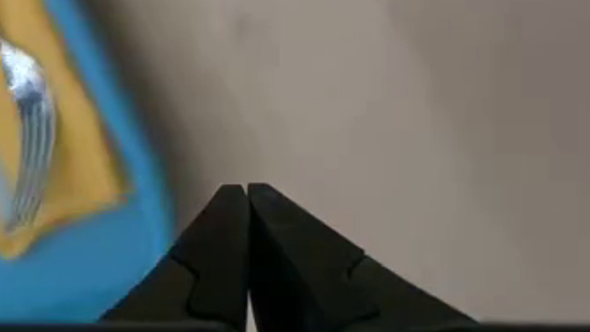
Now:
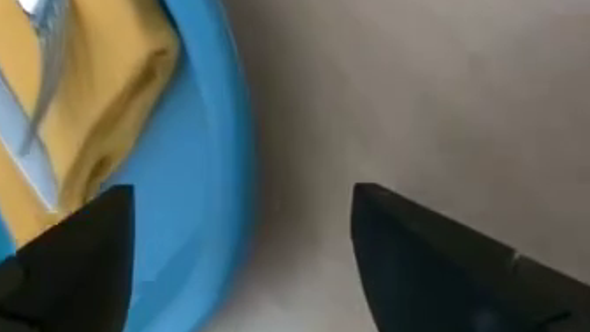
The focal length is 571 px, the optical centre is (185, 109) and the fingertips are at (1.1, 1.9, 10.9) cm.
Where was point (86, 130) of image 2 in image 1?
[63, 214]
